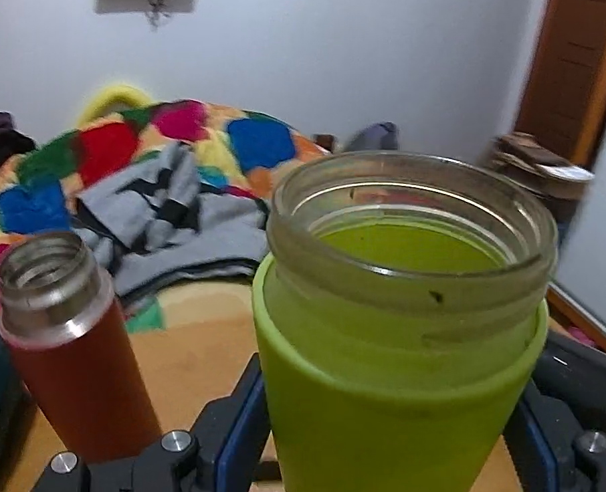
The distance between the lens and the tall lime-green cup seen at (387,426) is 61 mm.
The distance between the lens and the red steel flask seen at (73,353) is 140 mm.
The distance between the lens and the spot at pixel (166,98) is 1629 mm.
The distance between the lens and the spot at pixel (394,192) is 86 mm.
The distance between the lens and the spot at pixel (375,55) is 1824 mm.
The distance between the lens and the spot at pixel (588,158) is 1186 mm.
